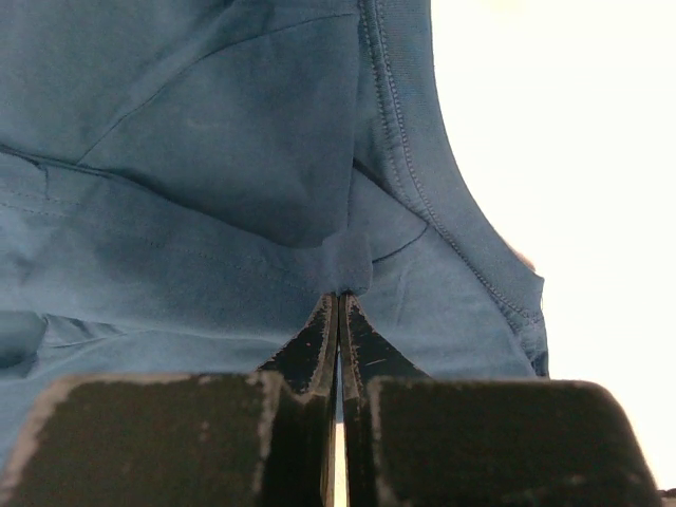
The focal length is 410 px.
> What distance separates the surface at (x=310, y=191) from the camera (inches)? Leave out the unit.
6.8
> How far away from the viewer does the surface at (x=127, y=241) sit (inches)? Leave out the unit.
6.9
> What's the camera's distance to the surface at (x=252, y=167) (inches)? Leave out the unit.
6.7
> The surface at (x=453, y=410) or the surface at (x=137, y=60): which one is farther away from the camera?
surface at (x=137, y=60)
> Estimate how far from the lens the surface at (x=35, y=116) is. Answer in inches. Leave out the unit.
6.4
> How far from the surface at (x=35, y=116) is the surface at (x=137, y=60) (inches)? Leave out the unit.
1.9
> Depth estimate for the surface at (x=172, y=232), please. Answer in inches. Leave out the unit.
7.0
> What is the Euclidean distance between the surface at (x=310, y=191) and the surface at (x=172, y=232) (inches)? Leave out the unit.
2.5
